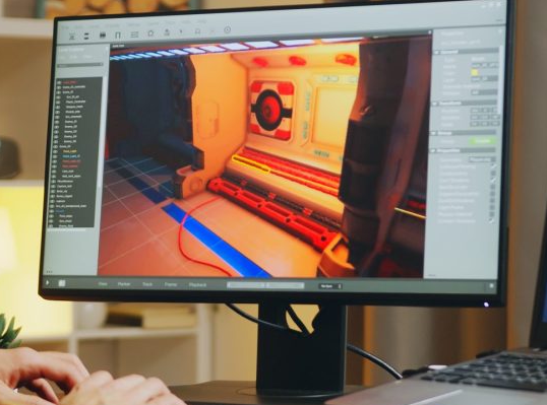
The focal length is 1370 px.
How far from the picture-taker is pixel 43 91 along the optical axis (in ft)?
10.9

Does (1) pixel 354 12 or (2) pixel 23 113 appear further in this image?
(2) pixel 23 113

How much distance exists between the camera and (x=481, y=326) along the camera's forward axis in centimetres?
238

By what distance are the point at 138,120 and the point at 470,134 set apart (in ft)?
1.31

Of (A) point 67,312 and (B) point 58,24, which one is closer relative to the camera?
(B) point 58,24

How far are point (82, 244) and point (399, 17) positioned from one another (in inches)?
18.1

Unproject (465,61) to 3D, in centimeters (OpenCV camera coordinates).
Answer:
(21, -15, 149)

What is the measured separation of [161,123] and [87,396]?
0.45 m

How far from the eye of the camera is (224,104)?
1.58m

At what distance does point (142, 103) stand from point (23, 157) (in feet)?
6.10

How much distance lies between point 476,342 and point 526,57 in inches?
20.0

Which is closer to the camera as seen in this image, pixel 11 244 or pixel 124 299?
pixel 124 299

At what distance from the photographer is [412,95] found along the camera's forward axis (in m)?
1.50

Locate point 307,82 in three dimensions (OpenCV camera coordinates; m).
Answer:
(0.04, -0.14, 1.55)

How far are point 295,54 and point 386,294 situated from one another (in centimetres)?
29

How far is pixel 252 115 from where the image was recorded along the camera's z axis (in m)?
1.57

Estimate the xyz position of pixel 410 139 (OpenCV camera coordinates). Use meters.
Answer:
(0.15, -0.07, 1.50)

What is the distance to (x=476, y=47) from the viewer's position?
148 centimetres

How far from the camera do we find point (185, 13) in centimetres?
160

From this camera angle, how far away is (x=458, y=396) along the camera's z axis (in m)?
1.27

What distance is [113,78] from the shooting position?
64.2 inches
